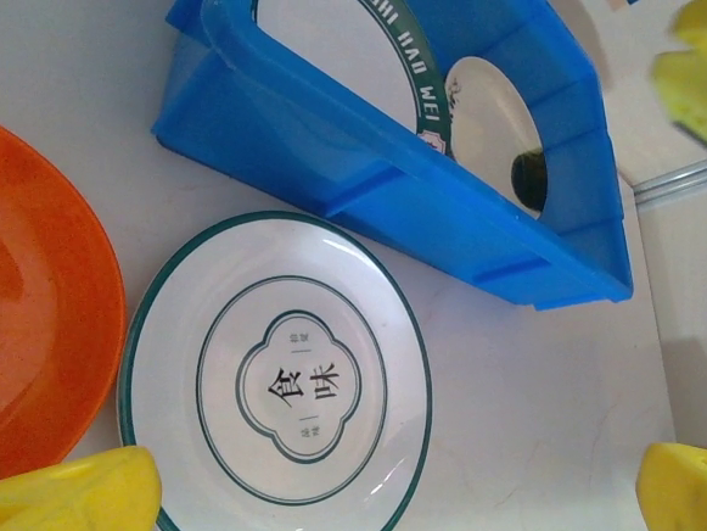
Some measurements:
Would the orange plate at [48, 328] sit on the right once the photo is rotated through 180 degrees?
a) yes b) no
a
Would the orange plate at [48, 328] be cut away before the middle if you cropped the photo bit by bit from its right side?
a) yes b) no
b
